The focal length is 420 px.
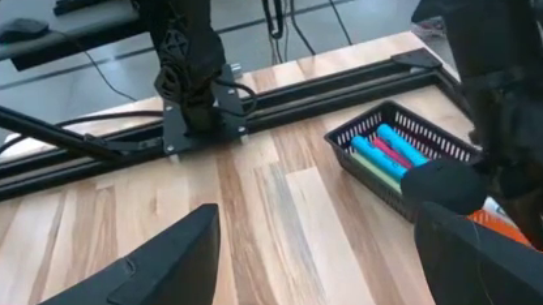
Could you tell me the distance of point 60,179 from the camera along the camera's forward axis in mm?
626

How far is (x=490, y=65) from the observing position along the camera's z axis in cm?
28.1

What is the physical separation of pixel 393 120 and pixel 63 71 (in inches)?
110.26

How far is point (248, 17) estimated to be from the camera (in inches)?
116.07

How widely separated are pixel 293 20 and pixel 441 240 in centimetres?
285.2

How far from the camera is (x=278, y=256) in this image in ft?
1.55

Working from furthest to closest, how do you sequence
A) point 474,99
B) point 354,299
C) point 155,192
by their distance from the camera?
point 155,192 > point 354,299 > point 474,99

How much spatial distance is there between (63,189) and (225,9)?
2.74 m

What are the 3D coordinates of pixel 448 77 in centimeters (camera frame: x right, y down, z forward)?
(26.9, -11.5, 63.8)

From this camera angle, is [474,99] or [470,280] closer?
[470,280]

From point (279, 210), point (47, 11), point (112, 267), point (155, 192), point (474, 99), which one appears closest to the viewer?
point (112, 267)

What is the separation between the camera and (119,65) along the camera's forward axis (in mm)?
2761

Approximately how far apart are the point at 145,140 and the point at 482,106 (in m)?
0.51

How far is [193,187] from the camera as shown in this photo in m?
0.58

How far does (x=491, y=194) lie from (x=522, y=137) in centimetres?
5.6

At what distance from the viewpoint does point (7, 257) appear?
540mm

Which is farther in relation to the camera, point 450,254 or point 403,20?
point 403,20

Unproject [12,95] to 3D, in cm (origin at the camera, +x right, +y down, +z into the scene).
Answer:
(-165.2, -36.3, 269.3)

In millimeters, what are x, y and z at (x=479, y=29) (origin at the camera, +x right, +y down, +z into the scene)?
(137, -81, 275)

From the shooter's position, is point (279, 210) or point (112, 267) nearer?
point (112, 267)

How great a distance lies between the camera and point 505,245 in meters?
0.08

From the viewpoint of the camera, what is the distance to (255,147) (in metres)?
0.62

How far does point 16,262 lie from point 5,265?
13 mm
